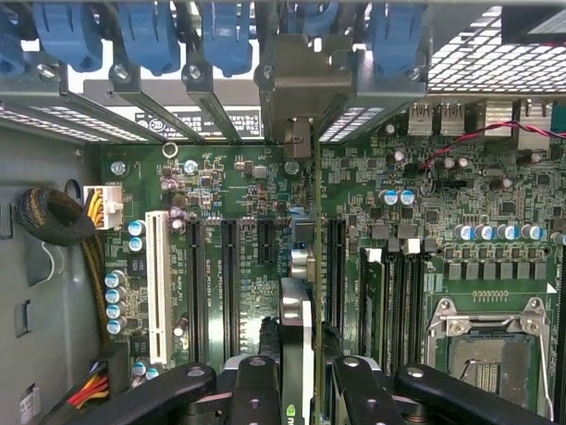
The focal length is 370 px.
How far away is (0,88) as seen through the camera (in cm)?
9.9

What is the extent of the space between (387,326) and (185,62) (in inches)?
7.26

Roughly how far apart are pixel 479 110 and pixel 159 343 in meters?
0.21

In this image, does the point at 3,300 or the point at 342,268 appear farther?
the point at 342,268

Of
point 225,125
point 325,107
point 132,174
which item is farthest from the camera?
point 132,174

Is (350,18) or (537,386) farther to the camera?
(537,386)

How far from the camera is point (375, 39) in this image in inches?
3.56

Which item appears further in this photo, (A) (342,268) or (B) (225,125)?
(A) (342,268)

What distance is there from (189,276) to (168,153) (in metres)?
0.07

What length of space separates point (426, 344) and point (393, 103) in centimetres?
16.6

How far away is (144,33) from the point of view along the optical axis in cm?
8.7

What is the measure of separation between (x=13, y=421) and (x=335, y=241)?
0.17 meters

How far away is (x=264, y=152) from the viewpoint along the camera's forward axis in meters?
0.21

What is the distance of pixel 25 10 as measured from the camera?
0.09m

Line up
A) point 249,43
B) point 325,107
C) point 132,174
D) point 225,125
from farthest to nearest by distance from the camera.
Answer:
point 132,174
point 225,125
point 325,107
point 249,43

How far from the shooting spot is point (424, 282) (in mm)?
217

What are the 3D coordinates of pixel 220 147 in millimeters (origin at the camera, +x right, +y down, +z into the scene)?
(-36, -37, 210)

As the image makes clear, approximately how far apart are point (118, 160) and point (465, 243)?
20.9cm

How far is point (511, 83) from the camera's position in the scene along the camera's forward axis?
0.16 metres

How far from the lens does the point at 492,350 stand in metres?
0.22

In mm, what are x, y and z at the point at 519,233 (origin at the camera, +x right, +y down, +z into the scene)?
(141, 13, 216)

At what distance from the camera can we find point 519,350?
8.69 inches

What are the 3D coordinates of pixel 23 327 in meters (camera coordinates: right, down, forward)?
(-0.112, 0.050, 0.153)
